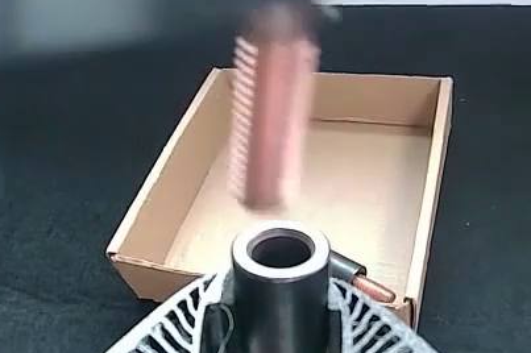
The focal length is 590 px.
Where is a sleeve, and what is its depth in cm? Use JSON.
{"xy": [277, 339], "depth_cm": 11.8}
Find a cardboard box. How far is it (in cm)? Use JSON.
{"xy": [431, 179], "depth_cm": 30.3}
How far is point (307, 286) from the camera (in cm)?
11.2
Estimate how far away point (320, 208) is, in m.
0.353
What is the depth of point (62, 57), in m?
0.521
